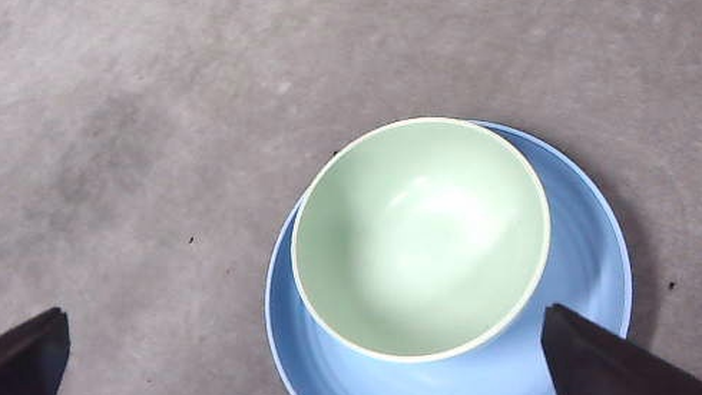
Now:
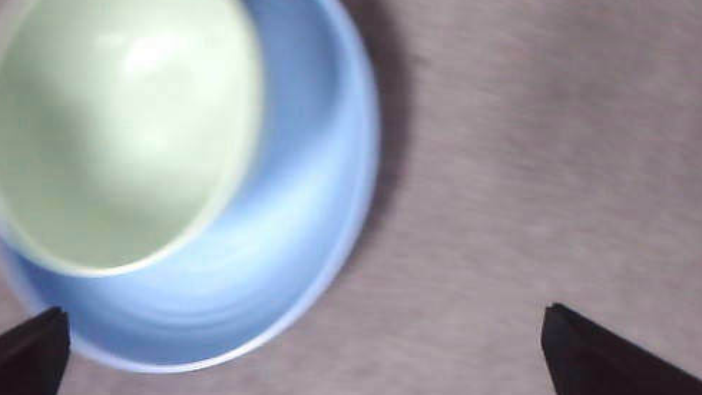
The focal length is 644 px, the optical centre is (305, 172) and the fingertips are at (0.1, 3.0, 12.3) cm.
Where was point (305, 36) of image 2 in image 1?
[571, 230]
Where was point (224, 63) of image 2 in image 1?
[504, 226]
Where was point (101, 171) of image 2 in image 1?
[364, 277]
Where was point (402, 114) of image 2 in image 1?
[646, 326]
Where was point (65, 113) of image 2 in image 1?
[351, 226]
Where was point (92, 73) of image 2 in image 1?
[380, 203]
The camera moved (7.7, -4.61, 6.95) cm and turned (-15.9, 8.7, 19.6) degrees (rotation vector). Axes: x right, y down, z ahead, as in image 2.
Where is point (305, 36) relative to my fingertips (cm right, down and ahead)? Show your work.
In image 1: (571, 230)
Lens distortion: small
Corrected for the turn = (571, 230) rotated by (15.9, -8.7, -19.6) degrees = (444, -21)
Disparity in x = 444 - 305 = 139 px
Pixels from centre = 444 - 305 = 139 px
Depth = (focal length * move right - pixels from centre * move ahead) / disparity = (644 * 7.7 - 139 * 6.95) / 139 = (4958.8 - 966.05) / 139 = 3992.75 / 139 = 28.7 cm
Right of the camera = (x - centre x) * depth / focal length = (305 - 305) * 28.7 / 644 = 0.0 cm
Down from the camera = (y - centre y) * depth / focal length = (36 - 172) * 28.7 / 644 = -6.1 cm
From the fingertips = (right, down, depth) - fingertips = (0.0, -6.1, 28.7) - (0.1, 3.0, 12.3) = (-0.1, -9.1, 16.4) cm
Between the fingers? no
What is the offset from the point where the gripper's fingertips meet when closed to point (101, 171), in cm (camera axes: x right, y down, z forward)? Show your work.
In image 1: (364, 277)
Lens distortion: small
Corrected for the turn = (364, 277) rotated by (15.9, -8.7, -19.6) degrees = (268, 91)
Disparity in x = 268 - 101 = 167 px
Pixels from centre = 268 - 305 = -37 px
Depth = (focal length * move right - pixels from centre * move ahead) / disparity = (644 * 7.7 - (-37) * 6.95) / 167 = (4958.8 - (-257.15)) / 167 = 5215.95 / 167 = 31.2 cm
Right of the camera = (x - centre x) * depth / focal length = (101 - 305) * 31.2 / 644 = -9.9 cm
Down from the camera = (y - centre y) * depth / focal length = (171 - 172) * 31.2 / 644 = 0.0 cm
From the fingertips = (right, down, depth) - fingertips = (-9.9, 0.0, 31.2) - (0.1, 3.0, 12.3) = (-10.0, -3.0, 18.9) cm
Between the fingers? no
